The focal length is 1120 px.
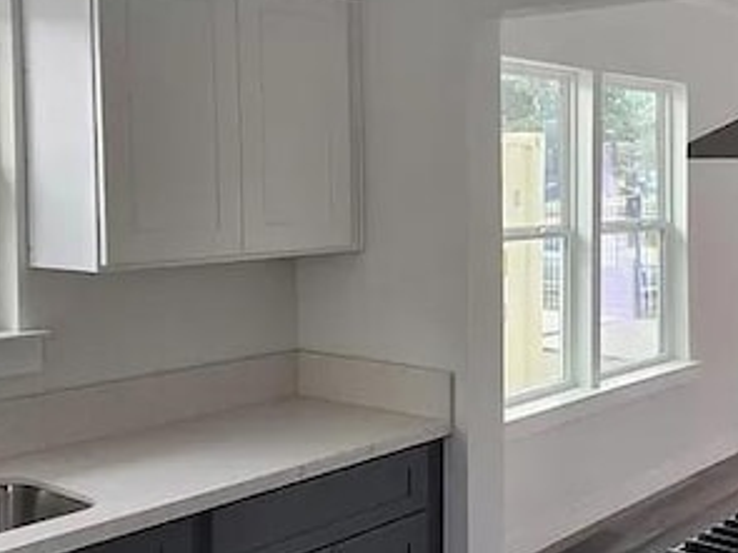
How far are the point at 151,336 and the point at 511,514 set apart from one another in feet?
5.88

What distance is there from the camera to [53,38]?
2708mm

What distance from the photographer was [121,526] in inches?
91.1

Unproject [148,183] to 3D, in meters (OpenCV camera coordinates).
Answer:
(-0.52, -0.22, 2.73)

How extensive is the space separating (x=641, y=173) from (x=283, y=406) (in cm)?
253

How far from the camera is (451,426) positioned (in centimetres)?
309

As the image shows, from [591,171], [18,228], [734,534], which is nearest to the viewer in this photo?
[734,534]

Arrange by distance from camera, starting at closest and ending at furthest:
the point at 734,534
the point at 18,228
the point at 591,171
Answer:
the point at 734,534, the point at 18,228, the point at 591,171

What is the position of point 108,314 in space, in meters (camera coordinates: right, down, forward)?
(-0.67, 0.10, 3.01)

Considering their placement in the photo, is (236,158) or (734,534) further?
(236,158)

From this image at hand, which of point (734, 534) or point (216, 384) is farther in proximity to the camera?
point (216, 384)

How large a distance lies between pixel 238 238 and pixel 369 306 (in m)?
0.52

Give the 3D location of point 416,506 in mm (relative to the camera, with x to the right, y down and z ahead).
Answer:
(130, 615, 3028)

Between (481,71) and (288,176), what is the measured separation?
23.3 inches

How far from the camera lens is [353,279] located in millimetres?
3320

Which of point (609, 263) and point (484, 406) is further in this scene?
point (609, 263)

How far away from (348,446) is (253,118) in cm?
88

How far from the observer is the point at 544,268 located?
182 inches

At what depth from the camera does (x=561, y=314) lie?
4.72m

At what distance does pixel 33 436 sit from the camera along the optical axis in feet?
9.36

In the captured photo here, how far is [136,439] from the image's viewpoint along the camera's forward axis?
2.96 m

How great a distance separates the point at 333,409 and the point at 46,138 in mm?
1099

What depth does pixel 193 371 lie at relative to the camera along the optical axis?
10.5 feet
